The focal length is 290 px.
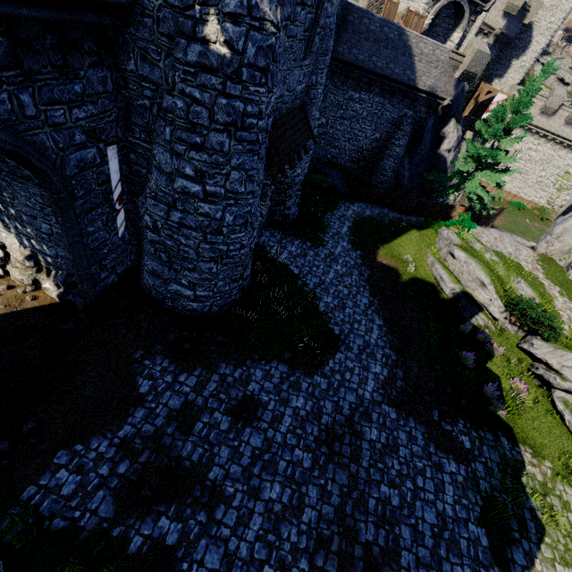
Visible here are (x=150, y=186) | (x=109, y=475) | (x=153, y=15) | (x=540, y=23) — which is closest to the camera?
(x=153, y=15)

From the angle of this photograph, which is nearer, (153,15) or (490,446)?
(153,15)

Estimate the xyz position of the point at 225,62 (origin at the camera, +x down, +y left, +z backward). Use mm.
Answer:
(-5149, 1388, -6578)

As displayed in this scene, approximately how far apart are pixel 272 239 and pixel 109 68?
10.2 metres

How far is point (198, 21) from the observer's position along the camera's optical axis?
632 centimetres

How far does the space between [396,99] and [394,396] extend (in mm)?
21480

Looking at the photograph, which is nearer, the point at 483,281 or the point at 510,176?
the point at 483,281

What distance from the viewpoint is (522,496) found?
965 cm

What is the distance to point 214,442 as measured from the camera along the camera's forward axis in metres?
8.47

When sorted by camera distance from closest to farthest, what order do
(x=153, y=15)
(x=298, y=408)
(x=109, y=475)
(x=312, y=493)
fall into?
(x=153, y=15) → (x=109, y=475) → (x=312, y=493) → (x=298, y=408)

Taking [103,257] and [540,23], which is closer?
[103,257]

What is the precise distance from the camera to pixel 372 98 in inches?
835

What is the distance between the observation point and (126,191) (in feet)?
32.0

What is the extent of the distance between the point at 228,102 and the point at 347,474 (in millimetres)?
10921

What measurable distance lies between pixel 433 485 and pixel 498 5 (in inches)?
1770

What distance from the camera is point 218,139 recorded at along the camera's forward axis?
7.60 metres

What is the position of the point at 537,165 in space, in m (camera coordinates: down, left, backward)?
(-15.10, -31.61, -35.94)

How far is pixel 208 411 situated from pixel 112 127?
8857 millimetres

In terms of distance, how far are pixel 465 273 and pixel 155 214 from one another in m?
16.3

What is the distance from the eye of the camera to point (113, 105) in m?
7.86

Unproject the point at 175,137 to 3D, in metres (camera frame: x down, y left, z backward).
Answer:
(-4.03, 2.99, -7.74)

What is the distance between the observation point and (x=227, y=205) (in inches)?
345

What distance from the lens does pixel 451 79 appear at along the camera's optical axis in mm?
20969
